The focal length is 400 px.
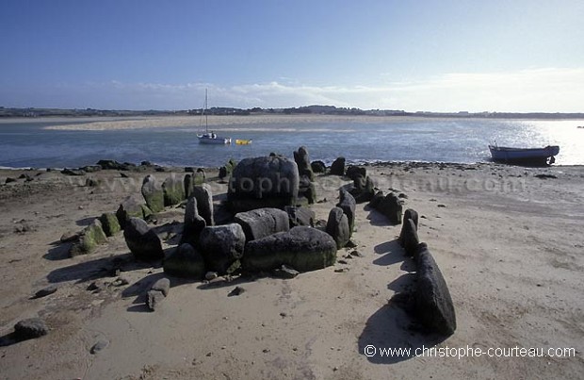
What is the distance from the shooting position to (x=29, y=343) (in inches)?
203

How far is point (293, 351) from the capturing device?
16.4 ft

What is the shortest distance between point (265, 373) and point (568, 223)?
1030 cm

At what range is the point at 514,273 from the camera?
741 cm

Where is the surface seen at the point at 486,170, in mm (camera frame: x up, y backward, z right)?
(1180, -23953, 11600)

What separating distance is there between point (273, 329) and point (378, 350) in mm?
1394

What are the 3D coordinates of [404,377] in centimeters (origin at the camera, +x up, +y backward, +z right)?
(-214, -459, 129)

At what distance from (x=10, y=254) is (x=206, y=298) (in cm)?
489

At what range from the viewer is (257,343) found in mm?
5133

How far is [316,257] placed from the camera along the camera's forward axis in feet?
23.8

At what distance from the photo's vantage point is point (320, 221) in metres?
10.2

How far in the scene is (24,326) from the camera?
5.24 metres

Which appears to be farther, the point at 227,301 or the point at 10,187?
the point at 10,187

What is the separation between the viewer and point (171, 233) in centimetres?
938

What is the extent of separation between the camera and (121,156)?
29.9m

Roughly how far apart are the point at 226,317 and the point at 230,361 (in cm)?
98

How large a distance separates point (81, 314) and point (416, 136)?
53.4 meters

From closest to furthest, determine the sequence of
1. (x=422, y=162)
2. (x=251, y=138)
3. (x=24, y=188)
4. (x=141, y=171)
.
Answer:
(x=24, y=188) < (x=141, y=171) < (x=422, y=162) < (x=251, y=138)

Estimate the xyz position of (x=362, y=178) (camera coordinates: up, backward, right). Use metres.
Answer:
(0.44, -15.61, 2.73)

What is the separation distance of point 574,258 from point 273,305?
644cm

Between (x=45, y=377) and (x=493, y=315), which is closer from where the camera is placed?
(x=45, y=377)

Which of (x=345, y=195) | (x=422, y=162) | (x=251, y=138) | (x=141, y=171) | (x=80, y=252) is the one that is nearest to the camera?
(x=80, y=252)

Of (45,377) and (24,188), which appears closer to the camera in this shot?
(45,377)
